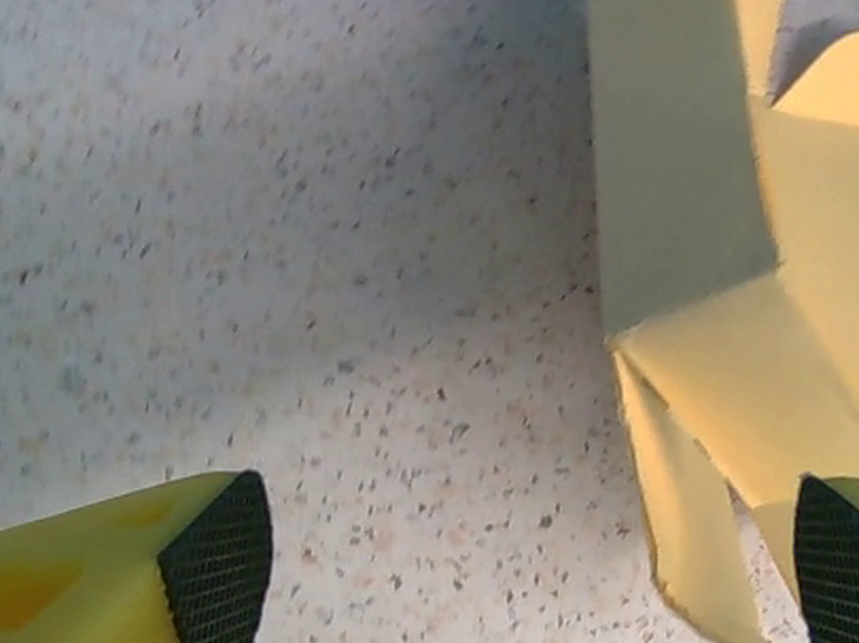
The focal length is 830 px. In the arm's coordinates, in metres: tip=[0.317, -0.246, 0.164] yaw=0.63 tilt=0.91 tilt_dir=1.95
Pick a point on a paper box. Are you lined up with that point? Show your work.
Paper box: pixel (857, 289)
Where the gripper would land, going straight down: (369, 540)
Error right in the image ≈ 0.157 m
Error up in the image ≈ 0.081 m
Image right, in the arm's axes = (cos(yaw), sin(yaw)) = (cos(0.63), sin(0.63)) = (0.808, 0.589)
Image up, in the arm's axes = (-sin(yaw), cos(yaw)) = (-0.589, 0.808)
Move = error right · image right + error up · image up = 0.157 · (0.808, 0.589) + 0.081 · (-0.589, 0.808) = (0.079, 0.158) m
Target = tip + move = (0.317, -0.246) + (0.079, 0.158) = (0.396, -0.088) m
Distance to move = √(0.079² + 0.158²) = 0.177 m
Lined up (within 0.02 m)? 0.177 ≥ 0.02, so no
